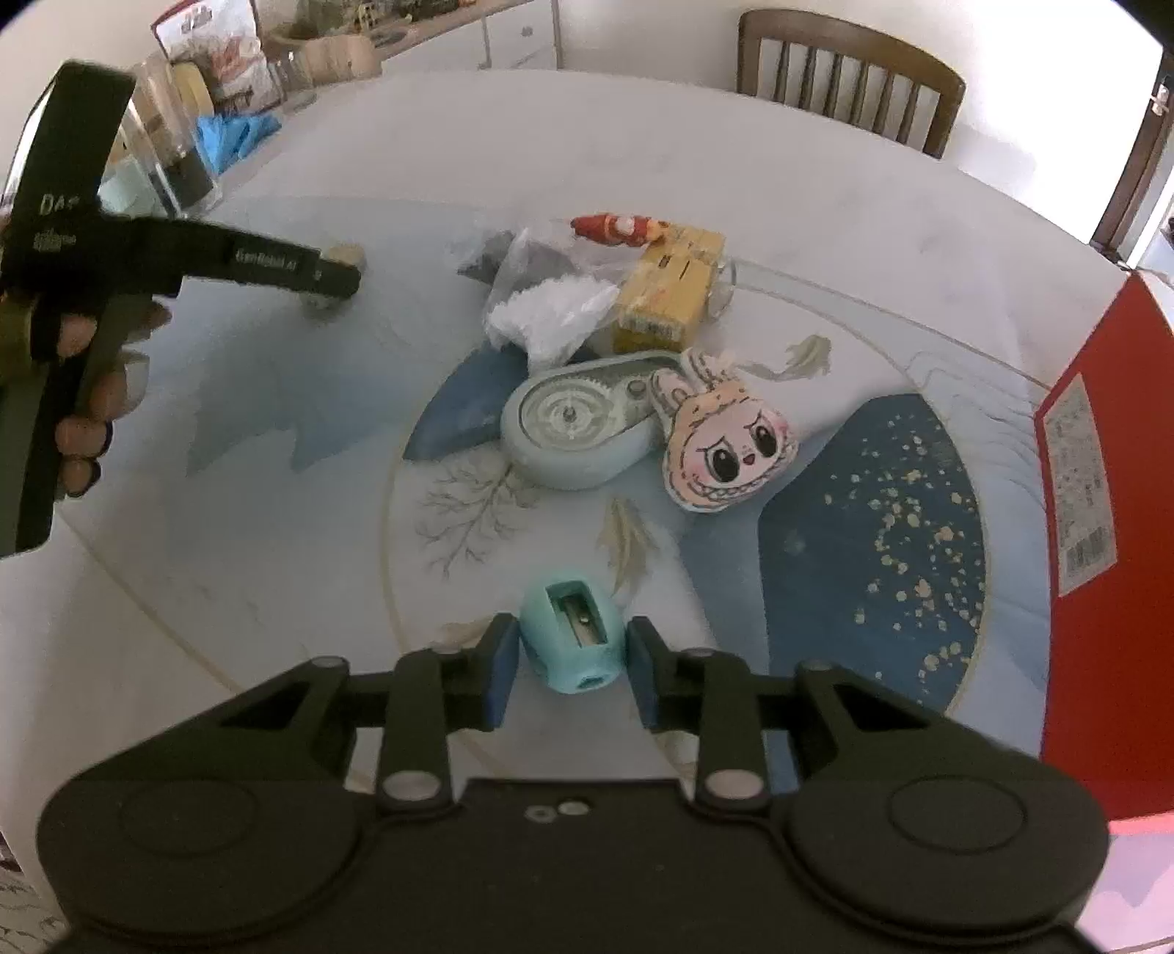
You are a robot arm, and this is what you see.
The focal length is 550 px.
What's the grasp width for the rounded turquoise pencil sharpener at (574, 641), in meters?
0.026 m

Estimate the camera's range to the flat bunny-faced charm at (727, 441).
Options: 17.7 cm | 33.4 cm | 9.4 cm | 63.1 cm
17.7 cm

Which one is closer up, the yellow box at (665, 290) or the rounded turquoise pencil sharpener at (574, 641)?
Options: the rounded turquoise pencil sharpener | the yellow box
the rounded turquoise pencil sharpener

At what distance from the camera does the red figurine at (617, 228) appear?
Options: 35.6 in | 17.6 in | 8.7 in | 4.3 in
8.7 in

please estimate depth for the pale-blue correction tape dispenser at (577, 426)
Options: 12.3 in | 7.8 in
7.8 in

